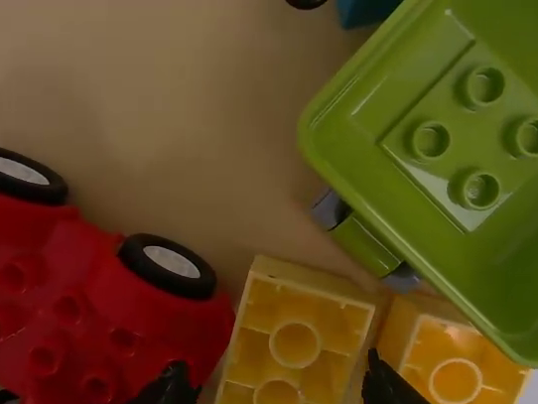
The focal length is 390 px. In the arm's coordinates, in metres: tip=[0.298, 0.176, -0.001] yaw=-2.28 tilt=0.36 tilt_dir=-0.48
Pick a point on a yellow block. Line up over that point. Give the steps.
Yellow block: at (295, 347)
Where the gripper would land: (276, 377)
Gap right in the image ≈ 0.004 m
Gap up in the image ≈ 0.007 m
Image right, in the arm's axes = (cos(yaw), sin(yaw)) = (cos(-2.28), sin(-2.28)) = (-0.651, -0.759)
Image up, in the arm's axes = (-sin(yaw), cos(yaw)) = (0.759, -0.651)
Move = gap right × image right + gap up × image up = 0.004 × (-0.651, -0.759) + 0.007 × (0.759, -0.651) = (0.003, -0.008) m
Goal = tip + move = (0.298, 0.176) + (0.003, -0.008) = (0.301, 0.168) m
Length of the move = √(0.003² + (-0.008)²) = 0.009 m
Lined up to begin with (within 0.02 m)? 0.009 < 0.02, so yes
